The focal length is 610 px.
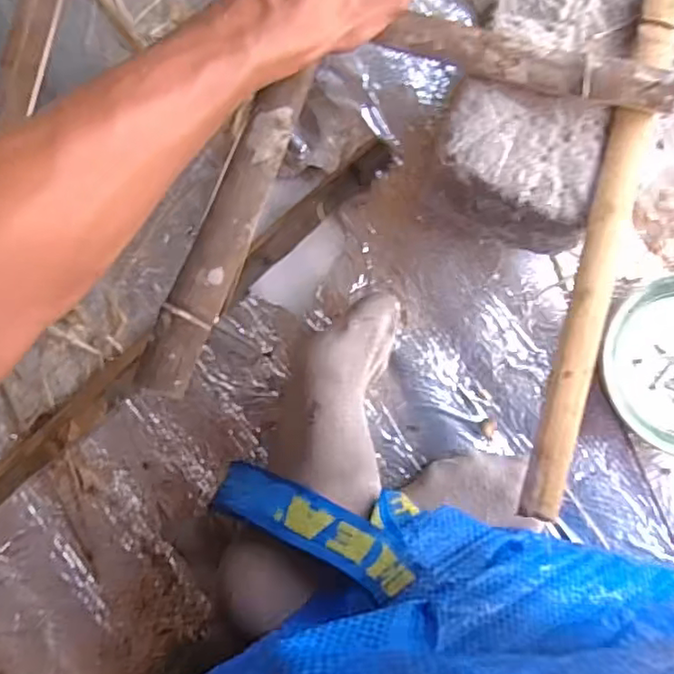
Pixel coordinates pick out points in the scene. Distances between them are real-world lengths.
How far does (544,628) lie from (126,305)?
36.0 centimetres

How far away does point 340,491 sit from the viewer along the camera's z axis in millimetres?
385

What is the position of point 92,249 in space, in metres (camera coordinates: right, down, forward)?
(-0.104, -0.038, 0.264)

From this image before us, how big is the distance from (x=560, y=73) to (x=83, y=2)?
363 millimetres

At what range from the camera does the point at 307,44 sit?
32.4 centimetres

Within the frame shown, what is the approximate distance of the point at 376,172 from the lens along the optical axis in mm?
459

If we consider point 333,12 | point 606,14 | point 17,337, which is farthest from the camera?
point 606,14

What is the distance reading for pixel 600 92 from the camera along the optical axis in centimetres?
35.1

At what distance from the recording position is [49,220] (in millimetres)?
241

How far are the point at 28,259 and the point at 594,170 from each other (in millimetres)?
315

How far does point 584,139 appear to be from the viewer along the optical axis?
1.202 feet

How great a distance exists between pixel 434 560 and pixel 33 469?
305 millimetres

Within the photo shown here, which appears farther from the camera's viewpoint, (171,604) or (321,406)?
(171,604)

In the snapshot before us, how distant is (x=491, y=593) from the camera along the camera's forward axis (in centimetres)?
34.2

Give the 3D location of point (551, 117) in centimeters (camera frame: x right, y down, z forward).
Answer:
(13.5, -13.8, 36.7)

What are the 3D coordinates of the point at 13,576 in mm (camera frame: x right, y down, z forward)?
(-240, 177, 480)

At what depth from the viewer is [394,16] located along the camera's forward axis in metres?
0.355

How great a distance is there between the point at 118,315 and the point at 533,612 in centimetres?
35.3

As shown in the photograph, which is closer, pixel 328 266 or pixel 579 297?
pixel 579 297

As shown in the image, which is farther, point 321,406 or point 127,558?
point 127,558

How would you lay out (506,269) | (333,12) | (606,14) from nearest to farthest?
1. (333,12)
2. (606,14)
3. (506,269)

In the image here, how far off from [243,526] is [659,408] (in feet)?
1.000

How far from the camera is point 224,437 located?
0.475 meters
